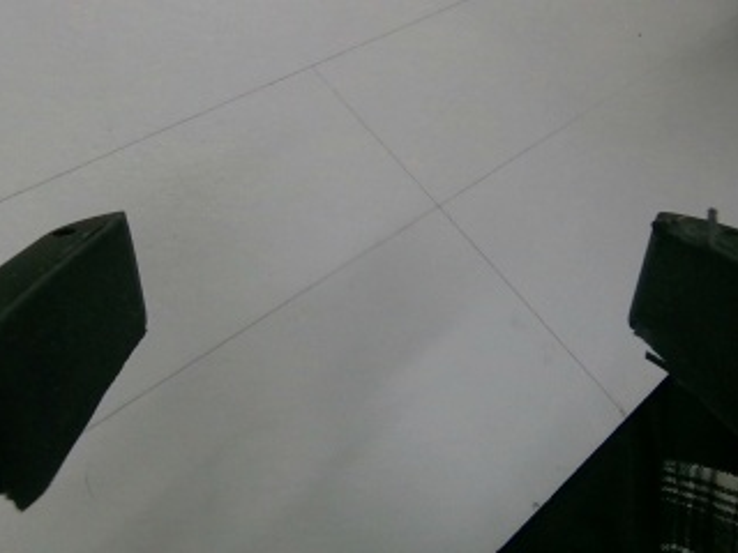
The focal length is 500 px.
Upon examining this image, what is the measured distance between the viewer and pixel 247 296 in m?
0.182

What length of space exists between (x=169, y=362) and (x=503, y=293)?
128 millimetres

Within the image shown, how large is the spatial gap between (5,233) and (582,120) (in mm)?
255

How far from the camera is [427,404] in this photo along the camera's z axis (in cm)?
17.7

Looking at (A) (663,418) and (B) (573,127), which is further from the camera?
(B) (573,127)

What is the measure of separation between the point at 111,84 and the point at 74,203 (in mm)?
61

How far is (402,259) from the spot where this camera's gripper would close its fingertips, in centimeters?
9.3

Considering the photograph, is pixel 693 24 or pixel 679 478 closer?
pixel 679 478

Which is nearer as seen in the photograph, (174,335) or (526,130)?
(174,335)

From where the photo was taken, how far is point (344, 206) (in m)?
0.206

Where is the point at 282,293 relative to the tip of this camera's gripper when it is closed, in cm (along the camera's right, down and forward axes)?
(-3.4, 1.1, 7.7)

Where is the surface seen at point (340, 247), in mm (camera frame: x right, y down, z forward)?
(-11, -11, 197)

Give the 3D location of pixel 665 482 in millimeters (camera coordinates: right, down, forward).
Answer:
(105, 73, 179)

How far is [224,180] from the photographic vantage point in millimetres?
201

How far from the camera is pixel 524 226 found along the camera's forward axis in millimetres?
217

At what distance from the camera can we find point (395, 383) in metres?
0.178

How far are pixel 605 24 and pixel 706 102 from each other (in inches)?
2.75

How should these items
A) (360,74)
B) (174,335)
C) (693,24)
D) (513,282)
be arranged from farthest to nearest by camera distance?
(693,24)
(360,74)
(513,282)
(174,335)

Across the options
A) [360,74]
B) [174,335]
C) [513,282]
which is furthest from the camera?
[360,74]

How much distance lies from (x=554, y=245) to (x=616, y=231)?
0.108 ft

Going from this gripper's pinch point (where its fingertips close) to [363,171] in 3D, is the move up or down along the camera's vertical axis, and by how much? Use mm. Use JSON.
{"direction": "up", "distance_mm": 40}

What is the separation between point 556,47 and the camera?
0.883ft

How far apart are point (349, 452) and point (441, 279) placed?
7.5 cm

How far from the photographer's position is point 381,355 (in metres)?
0.181

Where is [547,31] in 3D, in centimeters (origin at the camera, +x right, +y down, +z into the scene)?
(9.7, -13.4, 27.4)

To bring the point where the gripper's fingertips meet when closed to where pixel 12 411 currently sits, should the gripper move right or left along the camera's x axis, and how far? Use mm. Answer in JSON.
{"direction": "left", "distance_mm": 44}

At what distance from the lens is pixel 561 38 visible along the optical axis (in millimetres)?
273
